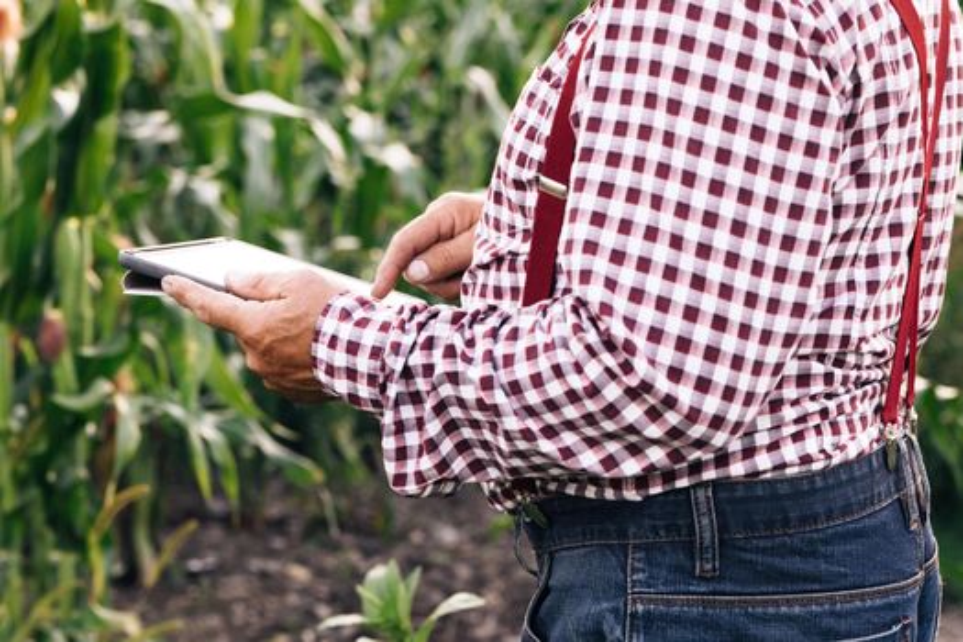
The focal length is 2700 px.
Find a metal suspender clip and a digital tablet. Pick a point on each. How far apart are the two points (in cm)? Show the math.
Metal suspender clip: at (897, 435), depth ≈ 179.6 cm
Digital tablet: at (219, 266), depth ≈ 188.4 cm
Offset in the image plane ≈ 47.4 cm
Depth offset = 188.4 − 179.6 = 8.8 cm
Total distance = √(offset in the image plane² + depth offset²) = √(47.4² + 8.8²) = 48.2 cm
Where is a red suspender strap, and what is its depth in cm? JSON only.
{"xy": [554, 189], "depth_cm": 169.9}
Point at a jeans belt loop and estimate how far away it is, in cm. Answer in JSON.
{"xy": [705, 531], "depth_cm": 171.1}
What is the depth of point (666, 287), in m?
1.620
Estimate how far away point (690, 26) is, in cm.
160.9
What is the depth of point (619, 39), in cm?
162.8
